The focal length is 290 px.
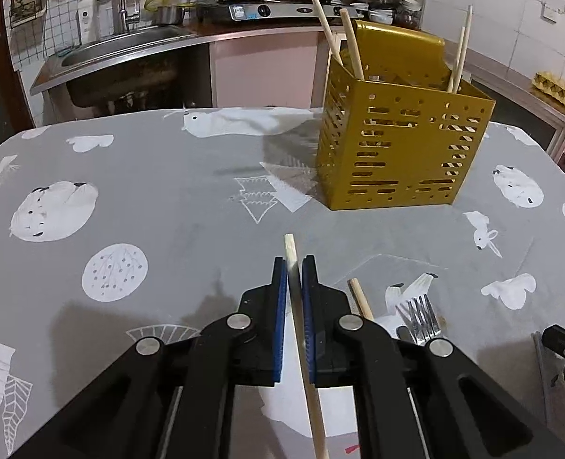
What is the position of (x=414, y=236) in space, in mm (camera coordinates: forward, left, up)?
(254, -123, -9)

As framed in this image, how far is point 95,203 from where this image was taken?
0.835 feet

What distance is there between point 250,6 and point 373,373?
45.50 inches

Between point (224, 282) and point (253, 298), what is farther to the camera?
point (224, 282)

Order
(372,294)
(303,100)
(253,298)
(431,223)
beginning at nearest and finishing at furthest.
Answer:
1. (253,298)
2. (372,294)
3. (431,223)
4. (303,100)

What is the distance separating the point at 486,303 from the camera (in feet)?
0.670

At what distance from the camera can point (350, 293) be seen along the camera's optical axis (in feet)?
0.704

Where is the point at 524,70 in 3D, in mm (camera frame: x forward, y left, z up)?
(1028, -1379, 850)

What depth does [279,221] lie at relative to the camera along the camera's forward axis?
258 millimetres

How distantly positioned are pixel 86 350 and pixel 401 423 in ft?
0.682

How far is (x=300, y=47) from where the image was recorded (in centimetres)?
107.6

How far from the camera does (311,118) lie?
366mm

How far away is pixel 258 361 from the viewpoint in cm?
6.8

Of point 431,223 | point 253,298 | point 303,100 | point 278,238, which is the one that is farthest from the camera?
point 303,100

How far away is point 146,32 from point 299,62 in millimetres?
684

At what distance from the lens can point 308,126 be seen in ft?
1.163

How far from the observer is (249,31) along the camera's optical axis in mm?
837

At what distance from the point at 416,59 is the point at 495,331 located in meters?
0.269

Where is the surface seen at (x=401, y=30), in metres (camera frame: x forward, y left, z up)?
(0.215, -0.115, 0.188)

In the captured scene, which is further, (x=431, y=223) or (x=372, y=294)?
(x=431, y=223)

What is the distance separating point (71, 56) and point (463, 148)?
121.7cm

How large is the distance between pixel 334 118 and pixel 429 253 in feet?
0.490

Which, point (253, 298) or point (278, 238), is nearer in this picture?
point (253, 298)
